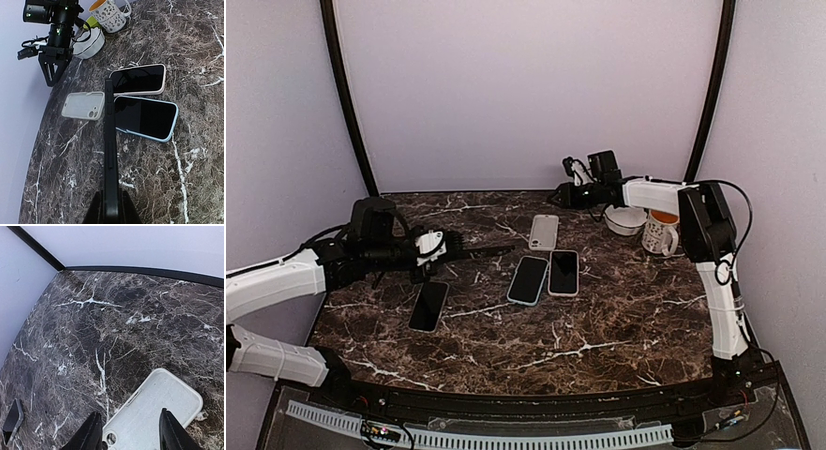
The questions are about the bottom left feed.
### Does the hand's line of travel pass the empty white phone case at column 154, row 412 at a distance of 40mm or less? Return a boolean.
false

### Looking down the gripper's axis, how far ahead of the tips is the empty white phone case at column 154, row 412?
Close to 59mm.

